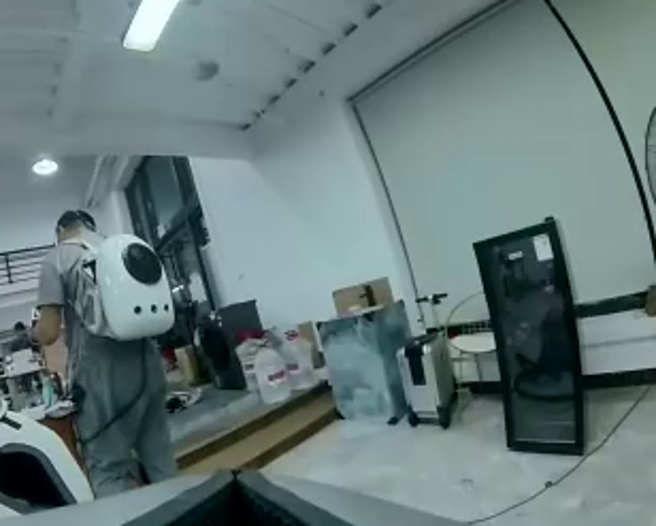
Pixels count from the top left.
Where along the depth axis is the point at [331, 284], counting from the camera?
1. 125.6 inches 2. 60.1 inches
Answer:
1. 125.6 inches
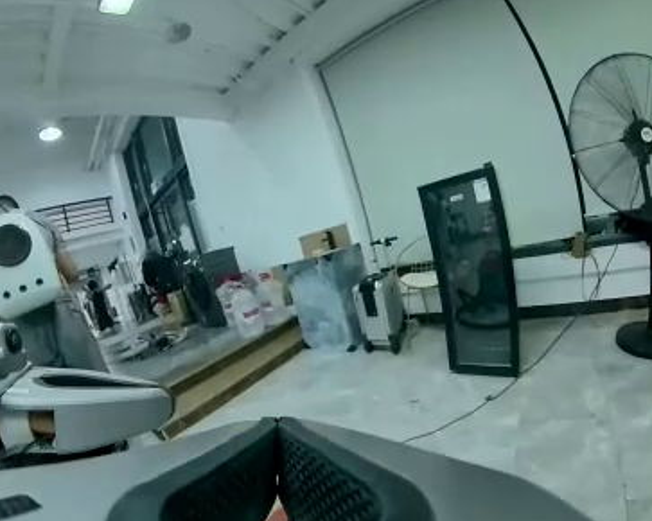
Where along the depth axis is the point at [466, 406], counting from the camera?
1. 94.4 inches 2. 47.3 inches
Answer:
2. 47.3 inches
